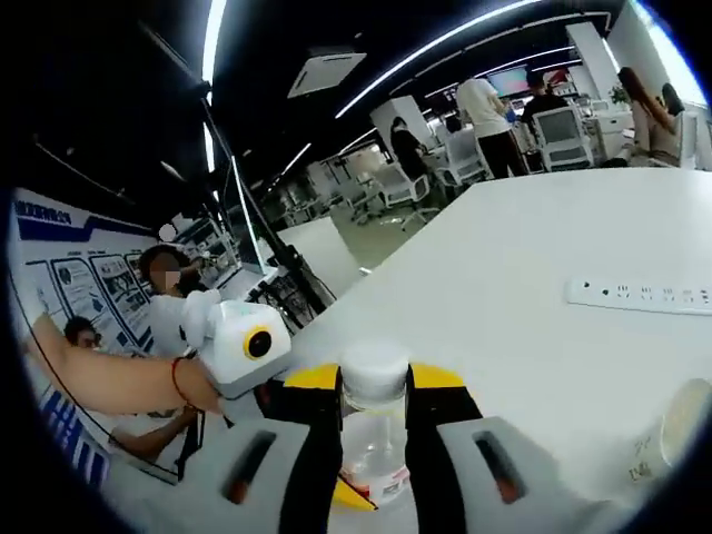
nearer the camera? pixel (544,176) or the cap @ (375,366)
Reply in plain English. The nearer to the camera, of pixel (544,176) and the cap @ (375,366), is the cap @ (375,366).
nearer the camera? pixel (473,215) or pixel (540,228)
Reply in plain English. The nearer to the camera, of pixel (473,215) and pixel (540,228), is pixel (540,228).
nearer the camera? pixel (387,238) or pixel (314,266)
Reply in plain English. The nearer to the camera, of pixel (387,238) and pixel (314,266), is pixel (314,266).
nearer the camera? pixel (254,416) or pixel (358,429)
Reply in plain English. The nearer to the camera, of pixel (254,416) and pixel (358,429), is pixel (254,416).
how far apart the cap @ (375,366) and pixel (540,228)
Reply in plain English. Measured in 3D, the distance from the cap @ (375,366) to pixel (540,228) is 46.8 centimetres.
Taking depth into account, what's the distance between pixel (473,215) and pixel (254,416)? Reply in plain English. In the real scene, pixel (473,215) and pixel (254,416) are separated by 65.8 centimetres, point to point.
